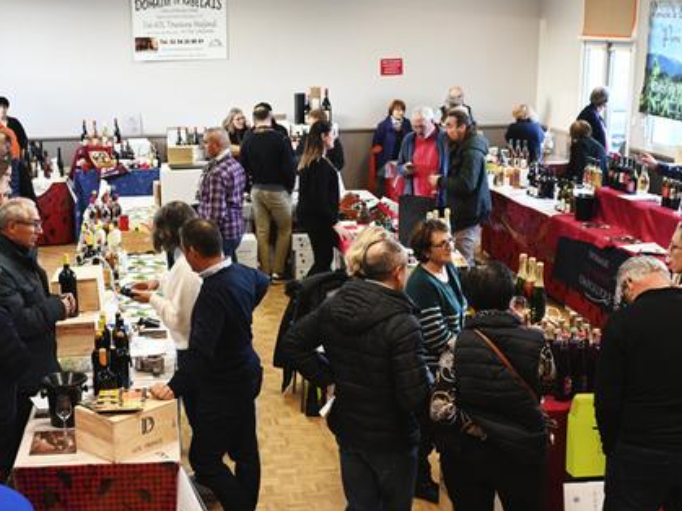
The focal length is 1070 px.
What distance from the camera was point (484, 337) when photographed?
12.1ft

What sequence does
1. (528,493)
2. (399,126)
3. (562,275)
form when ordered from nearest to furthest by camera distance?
(528,493) < (562,275) < (399,126)

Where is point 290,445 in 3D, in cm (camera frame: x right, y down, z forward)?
(-28, 104, 588)

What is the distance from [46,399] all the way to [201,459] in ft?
2.25

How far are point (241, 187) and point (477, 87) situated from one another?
6714 millimetres

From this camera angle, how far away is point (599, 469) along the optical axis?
14.3ft

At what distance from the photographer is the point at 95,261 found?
5.82m

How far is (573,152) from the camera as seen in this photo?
31.5 ft

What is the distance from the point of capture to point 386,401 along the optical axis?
3823 millimetres

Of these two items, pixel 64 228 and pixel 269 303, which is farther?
pixel 64 228

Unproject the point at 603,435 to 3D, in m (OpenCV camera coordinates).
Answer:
(0.89, 0.61, 3.70)

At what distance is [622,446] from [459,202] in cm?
409

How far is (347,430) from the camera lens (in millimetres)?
3915

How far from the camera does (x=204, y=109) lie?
13543mm

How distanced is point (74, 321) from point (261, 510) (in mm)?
1267

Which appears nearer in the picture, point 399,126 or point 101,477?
point 101,477

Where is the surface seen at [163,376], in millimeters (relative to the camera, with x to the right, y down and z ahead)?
(-762, 521, 4561)

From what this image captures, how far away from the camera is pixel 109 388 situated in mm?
4142

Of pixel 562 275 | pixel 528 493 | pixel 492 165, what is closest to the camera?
pixel 528 493

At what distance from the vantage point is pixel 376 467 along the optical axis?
12.9ft

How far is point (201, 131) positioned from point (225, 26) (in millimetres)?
1573

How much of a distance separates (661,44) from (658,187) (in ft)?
8.60

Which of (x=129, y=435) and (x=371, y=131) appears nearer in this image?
(x=129, y=435)
